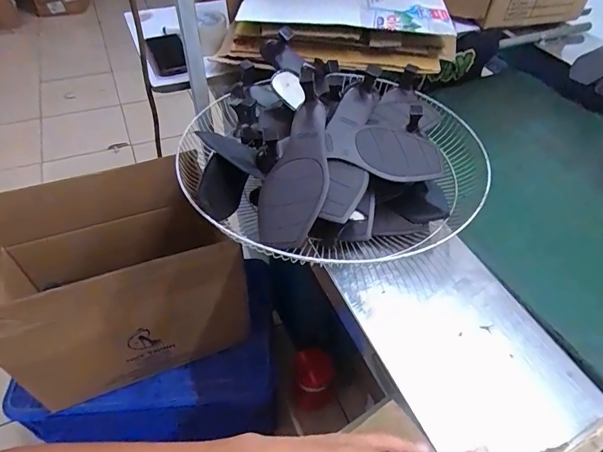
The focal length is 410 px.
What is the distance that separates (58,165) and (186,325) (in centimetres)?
146.7

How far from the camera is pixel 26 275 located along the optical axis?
943mm

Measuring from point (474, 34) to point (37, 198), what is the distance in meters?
1.08

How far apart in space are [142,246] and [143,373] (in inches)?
11.78

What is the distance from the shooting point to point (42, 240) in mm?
902

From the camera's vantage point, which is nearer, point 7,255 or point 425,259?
point 425,259

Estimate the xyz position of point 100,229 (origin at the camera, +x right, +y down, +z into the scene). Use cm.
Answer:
(-46.4, 0.7, 93.9)

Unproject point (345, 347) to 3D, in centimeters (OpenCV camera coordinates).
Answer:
(11.7, 32.0, 106.8)

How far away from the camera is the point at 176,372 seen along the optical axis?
94.5 cm

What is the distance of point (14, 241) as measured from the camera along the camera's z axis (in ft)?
2.91

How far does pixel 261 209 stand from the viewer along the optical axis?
51.3 centimetres

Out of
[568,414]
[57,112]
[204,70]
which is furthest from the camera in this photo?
[57,112]

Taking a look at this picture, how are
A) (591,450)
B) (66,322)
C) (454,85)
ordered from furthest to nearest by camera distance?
(454,85) > (66,322) > (591,450)

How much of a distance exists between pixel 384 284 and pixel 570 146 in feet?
2.04

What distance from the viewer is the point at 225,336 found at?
37.43 inches

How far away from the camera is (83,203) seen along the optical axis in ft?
2.93

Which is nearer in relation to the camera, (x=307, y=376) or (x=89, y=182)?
(x=89, y=182)

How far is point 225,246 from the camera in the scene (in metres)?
0.73

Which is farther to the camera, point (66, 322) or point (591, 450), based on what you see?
point (66, 322)

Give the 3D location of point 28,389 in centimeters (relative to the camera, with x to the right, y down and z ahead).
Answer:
(-53.3, 31.9, 79.4)

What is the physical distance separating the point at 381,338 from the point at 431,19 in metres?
0.66

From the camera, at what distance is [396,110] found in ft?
2.03

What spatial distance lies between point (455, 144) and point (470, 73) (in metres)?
0.57
